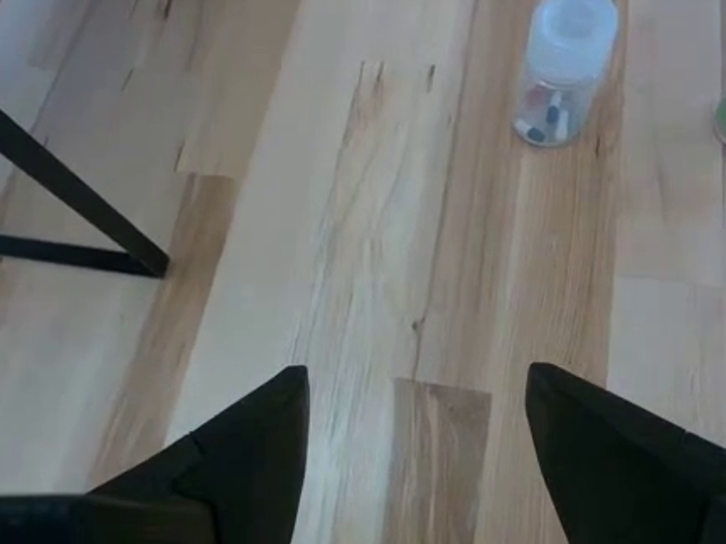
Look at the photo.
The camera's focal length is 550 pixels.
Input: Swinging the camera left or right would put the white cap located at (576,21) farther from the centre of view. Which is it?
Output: left
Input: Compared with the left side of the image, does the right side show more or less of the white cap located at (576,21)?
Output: more
